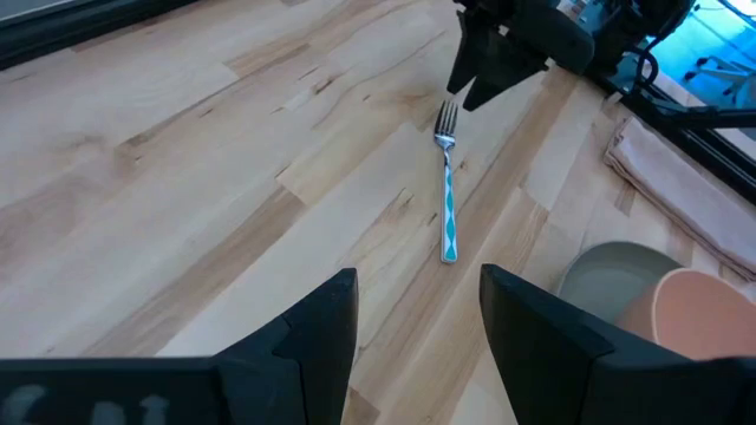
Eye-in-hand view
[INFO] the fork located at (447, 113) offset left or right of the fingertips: 6 cm to the right
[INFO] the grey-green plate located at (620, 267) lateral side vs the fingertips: right
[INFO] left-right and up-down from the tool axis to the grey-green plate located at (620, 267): 22 cm to the right, 12 cm down
